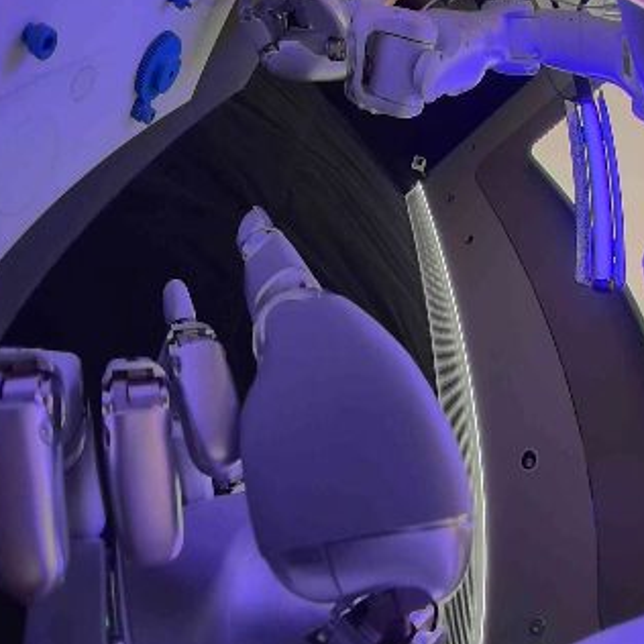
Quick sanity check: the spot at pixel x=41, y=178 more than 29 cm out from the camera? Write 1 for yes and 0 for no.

0

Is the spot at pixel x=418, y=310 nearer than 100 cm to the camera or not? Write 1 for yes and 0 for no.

0

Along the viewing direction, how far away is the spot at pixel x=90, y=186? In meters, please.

About 0.222 m

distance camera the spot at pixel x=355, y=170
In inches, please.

About 85.5 in

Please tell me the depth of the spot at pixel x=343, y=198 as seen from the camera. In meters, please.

About 1.749 m

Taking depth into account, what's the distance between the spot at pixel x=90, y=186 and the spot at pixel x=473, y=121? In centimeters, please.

About 341.8 cm

